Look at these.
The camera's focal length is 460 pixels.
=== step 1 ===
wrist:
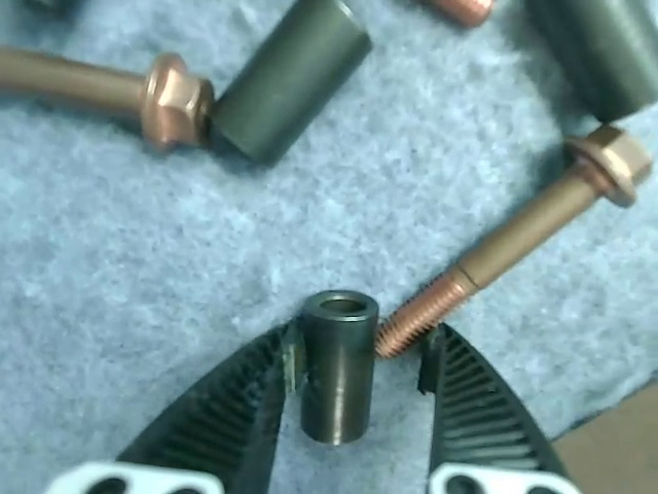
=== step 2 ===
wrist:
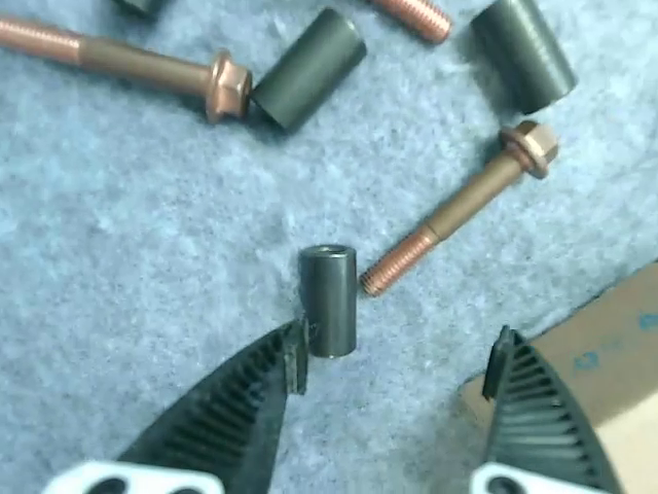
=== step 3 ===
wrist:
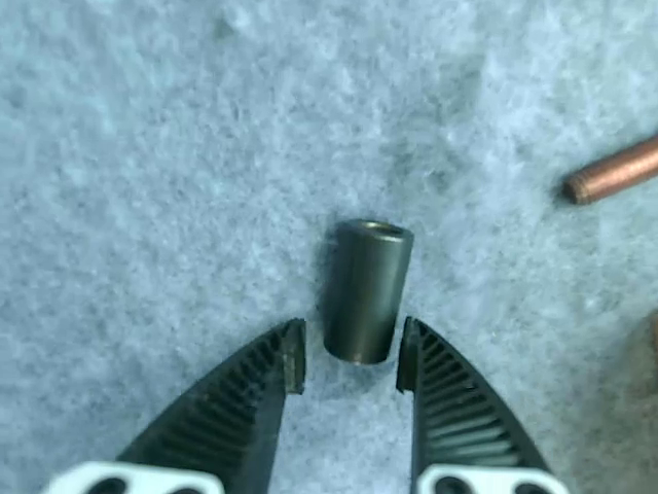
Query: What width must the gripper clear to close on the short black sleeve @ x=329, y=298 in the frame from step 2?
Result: Approximately 2 centimetres.
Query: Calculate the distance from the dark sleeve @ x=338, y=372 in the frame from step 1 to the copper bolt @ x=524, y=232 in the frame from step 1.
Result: Approximately 5 centimetres.
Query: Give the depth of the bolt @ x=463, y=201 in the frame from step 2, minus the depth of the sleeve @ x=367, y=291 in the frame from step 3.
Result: 4 centimetres.
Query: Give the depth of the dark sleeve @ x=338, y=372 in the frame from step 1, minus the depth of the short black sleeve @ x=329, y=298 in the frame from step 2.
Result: -4 centimetres.
